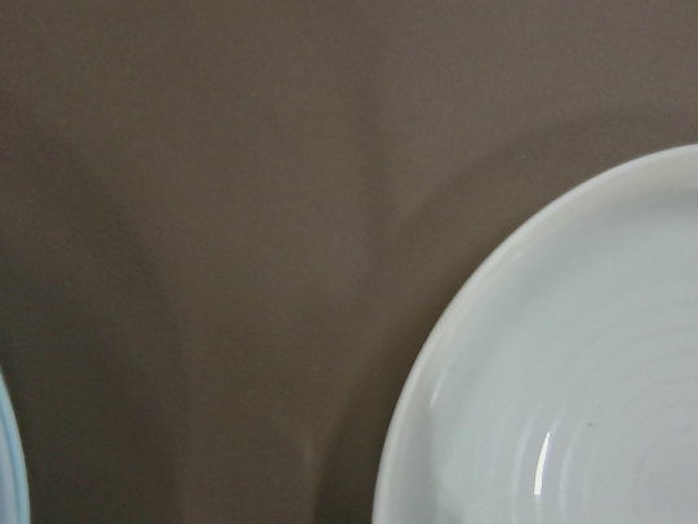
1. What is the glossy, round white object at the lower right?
It is a white plate.
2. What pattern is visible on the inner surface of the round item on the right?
Concentric rings
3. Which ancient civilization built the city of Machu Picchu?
The Inca
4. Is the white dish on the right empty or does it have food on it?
The part of the dish in view is empty.
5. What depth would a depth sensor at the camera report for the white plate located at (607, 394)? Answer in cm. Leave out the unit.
15.3
